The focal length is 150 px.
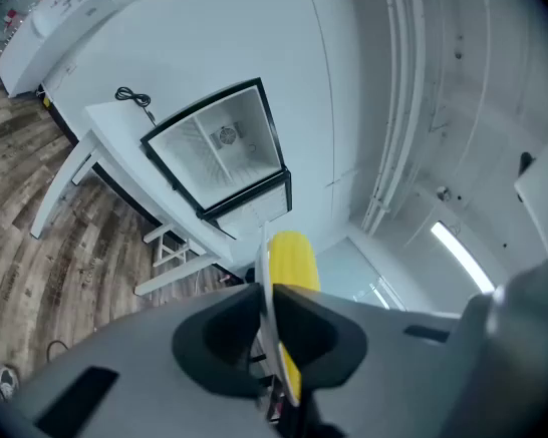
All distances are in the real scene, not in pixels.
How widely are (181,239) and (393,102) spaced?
8.596 ft

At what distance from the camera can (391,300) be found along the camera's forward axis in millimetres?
2053

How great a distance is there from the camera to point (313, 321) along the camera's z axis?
68mm

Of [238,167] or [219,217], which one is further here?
[238,167]

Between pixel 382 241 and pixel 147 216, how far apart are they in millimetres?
3624

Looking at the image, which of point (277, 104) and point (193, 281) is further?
point (193, 281)

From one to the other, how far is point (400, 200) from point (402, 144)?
43.95 inches

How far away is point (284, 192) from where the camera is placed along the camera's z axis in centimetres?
79.8

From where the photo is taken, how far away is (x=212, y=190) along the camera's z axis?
713 millimetres

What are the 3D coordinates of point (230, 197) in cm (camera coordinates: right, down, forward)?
(-20.1, -9.6, 67.3)

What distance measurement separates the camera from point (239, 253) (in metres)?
2.15

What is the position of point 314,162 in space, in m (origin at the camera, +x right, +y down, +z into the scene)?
(0.459, -0.627, 1.600)

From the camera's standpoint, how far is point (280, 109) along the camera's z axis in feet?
3.44

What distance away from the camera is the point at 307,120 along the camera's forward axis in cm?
121.1

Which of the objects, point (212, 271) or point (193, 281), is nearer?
point (193, 281)

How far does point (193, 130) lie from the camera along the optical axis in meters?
0.57

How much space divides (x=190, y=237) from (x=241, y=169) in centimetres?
41.6

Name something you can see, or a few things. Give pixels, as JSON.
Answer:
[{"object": "yellow cob", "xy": [292, 260]}, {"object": "white plate", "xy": [264, 253]}, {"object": "fridge", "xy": [219, 149]}]
